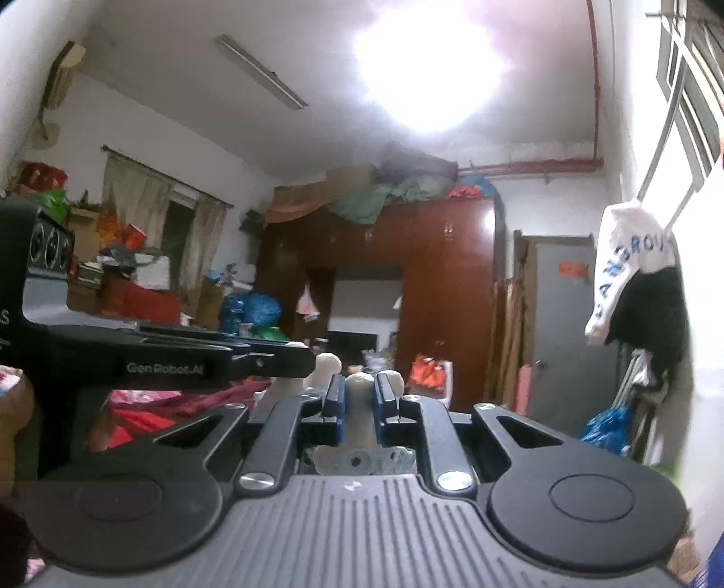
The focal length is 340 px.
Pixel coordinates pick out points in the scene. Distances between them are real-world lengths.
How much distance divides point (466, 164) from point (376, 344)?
1946mm

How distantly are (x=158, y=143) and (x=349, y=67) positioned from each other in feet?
7.496

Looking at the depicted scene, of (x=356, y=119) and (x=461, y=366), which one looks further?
(x=356, y=119)

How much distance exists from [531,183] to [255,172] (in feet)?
10.979

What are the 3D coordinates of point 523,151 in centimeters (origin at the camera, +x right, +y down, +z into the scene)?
(155.5, -144.2, 272.7)

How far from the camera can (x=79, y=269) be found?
206.8 cm

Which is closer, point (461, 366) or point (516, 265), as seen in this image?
point (461, 366)

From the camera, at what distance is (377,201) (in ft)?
9.844

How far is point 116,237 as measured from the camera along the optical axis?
2519 millimetres

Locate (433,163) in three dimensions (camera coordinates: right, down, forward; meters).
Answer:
(0.680, -1.298, 2.915)

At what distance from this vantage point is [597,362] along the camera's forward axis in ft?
6.864

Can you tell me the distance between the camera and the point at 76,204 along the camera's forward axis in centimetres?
212.2

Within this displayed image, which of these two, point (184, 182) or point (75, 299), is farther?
point (184, 182)

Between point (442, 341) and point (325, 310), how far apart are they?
4.949 feet

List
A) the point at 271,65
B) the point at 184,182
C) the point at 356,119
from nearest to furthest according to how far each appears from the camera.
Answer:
the point at 271,65 → the point at 356,119 → the point at 184,182

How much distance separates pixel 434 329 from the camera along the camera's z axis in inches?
100.28

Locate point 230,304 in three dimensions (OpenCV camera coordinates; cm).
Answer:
(-134.5, 1.6, 332.2)

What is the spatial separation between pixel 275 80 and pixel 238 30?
641 millimetres

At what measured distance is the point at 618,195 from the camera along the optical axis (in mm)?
1904

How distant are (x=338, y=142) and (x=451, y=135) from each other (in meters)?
1.217

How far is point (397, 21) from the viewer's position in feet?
5.680

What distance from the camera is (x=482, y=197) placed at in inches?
98.49

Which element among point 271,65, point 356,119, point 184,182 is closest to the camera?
point 271,65
